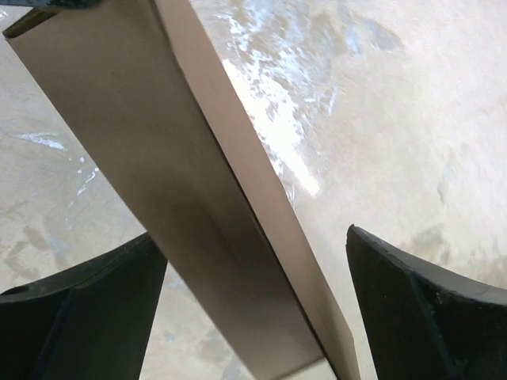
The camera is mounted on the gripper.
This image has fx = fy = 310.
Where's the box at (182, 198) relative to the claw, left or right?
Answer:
Left
